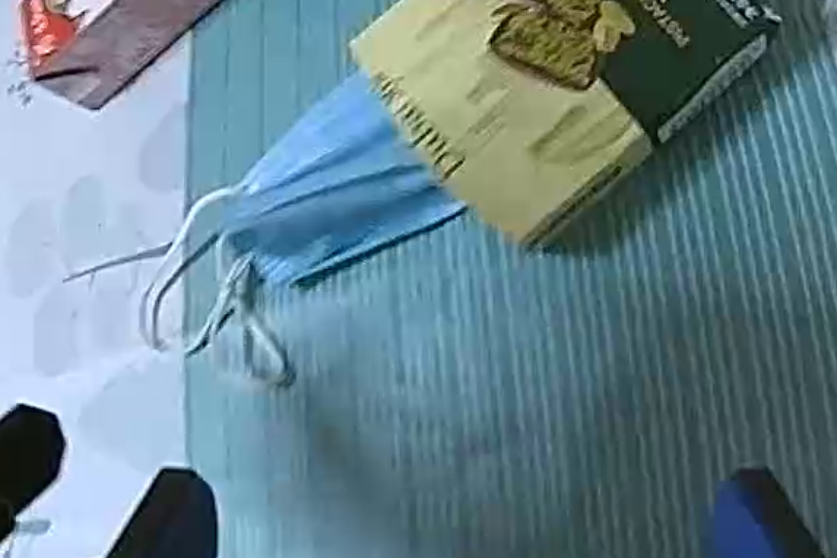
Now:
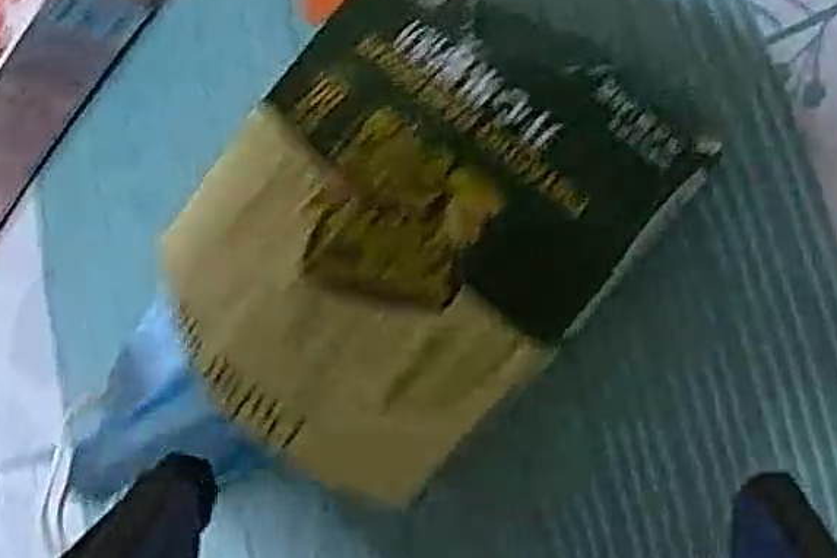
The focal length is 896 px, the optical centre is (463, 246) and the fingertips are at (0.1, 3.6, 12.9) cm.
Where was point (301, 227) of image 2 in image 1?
[488, 25]
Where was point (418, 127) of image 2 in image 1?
out of view
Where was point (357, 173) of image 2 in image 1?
out of view
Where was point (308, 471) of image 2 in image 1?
[460, 198]
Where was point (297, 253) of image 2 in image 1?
[484, 39]
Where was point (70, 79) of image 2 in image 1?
out of view
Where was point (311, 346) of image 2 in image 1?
[487, 101]
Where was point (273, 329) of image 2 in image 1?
[459, 87]
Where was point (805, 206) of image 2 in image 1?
[830, 87]
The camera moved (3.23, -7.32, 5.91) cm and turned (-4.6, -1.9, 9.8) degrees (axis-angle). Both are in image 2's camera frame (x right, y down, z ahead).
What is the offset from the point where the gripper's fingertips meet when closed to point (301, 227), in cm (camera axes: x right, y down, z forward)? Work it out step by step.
Same point in image 1: (488, 25)
Lens distortion: small
With the camera's turn undone = (488, 25) rotated by (4.6, 1.9, -9.8) degrees = (473, -57)
Parallax in y = -57 − 227 = -284 px
Pixels from centre = -57 − 246 = -303 px
Depth = (focal length × move down − pixels from centre × move ahead) / parallax = (896 × (-7.32) − (-303) × 5.91) / (-284) = (-6558.72 − (-1790.73)) / (-284) = -4767.99 / (-284) = 16.8 cm
Right of the camera = (x − centre x) × depth / focal length = (301 − 463) × 16.8 / 896 = -3.0 cm
Down from the camera = (y − centre y) × depth / focal length = (227 − 246) × 16.8 / 896 = -0.4 cm
From the fingertips = (right, down, depth) − fingertips = (-3.0, -0.4, 16.8) − (0.1, 3.6, 12.9) = (-3.1, -4.0, 3.9) cm
Between the fingers? no
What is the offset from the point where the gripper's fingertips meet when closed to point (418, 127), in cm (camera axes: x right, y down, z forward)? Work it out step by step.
Same point in image 1: out of view, so can't triangulate
Depth ≈ 15.7 cm
Right of the camera = (x − centre x) × depth / focal length = (418 − 463) × 15.7 / 896 = -0.8 cm
Down from the camera = (y − centre y) × depth / focal length = (127 − 246) × 15.7 / 896 = -2.1 cm
From the fingertips = (right, down, depth) − fingertips = (-0.8, -2.1, 15.7) − (0.1, 3.6, 12.9) = (-0.9, -5.7, 2.8) cm
Between the fingers? no
